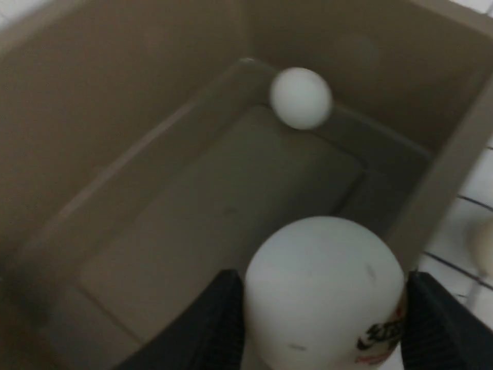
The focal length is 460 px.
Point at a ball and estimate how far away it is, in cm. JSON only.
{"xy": [300, 93], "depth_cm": 30.5}
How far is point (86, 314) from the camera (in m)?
0.246
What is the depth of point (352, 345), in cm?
9.7
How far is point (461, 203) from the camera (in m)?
0.304
